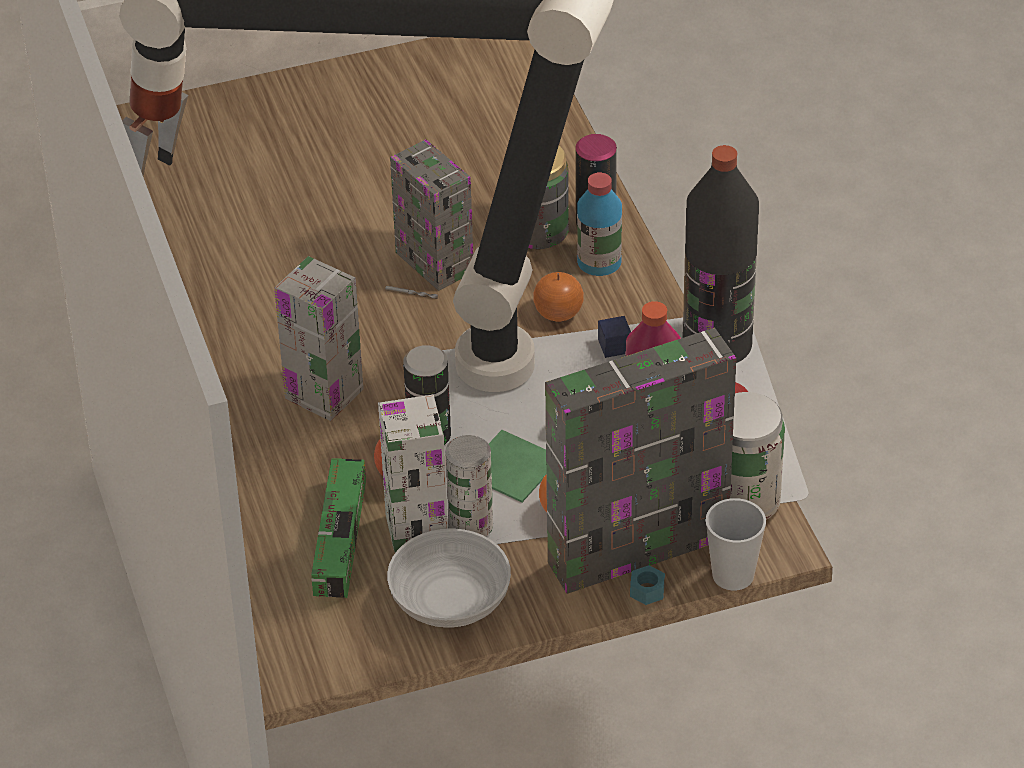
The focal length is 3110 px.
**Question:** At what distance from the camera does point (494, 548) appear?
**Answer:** About 362 cm.

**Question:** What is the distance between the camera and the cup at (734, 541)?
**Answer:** About 355 cm.

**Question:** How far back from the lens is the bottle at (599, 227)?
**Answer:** About 395 cm.

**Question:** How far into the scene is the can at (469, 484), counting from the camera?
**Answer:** About 361 cm.

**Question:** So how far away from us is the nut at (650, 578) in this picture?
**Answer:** About 362 cm.

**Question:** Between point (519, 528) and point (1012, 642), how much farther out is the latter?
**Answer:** About 78 cm.

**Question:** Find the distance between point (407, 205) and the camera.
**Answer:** About 396 cm.

